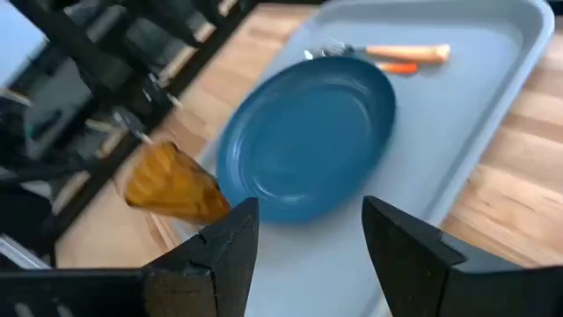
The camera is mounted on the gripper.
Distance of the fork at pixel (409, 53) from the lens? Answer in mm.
359 millimetres
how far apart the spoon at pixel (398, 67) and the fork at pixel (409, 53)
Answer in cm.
2.2 centimetres
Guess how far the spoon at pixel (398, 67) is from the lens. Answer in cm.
36.3 centimetres
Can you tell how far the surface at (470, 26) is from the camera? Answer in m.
0.341 metres
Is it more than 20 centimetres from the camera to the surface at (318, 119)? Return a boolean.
true
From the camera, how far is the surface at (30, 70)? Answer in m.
2.348 metres
